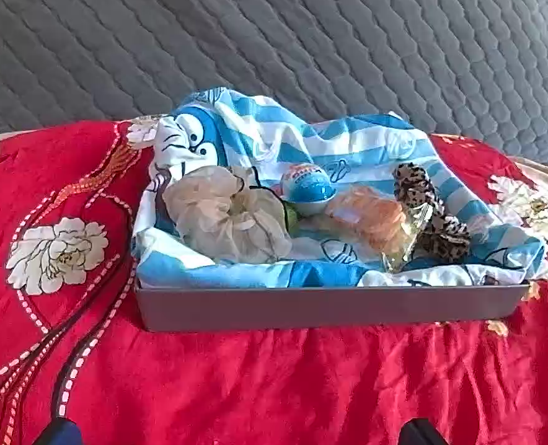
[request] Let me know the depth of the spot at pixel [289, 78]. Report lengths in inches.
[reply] approx. 25 inches
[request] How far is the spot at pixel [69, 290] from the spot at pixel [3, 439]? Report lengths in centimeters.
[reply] approx. 12 centimeters
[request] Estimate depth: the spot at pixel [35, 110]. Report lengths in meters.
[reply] approx. 0.54 meters
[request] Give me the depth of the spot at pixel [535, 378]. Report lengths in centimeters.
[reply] approx. 22 centimeters
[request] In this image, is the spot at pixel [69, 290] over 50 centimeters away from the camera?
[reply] nope
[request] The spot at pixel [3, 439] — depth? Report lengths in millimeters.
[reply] approx. 146 millimeters
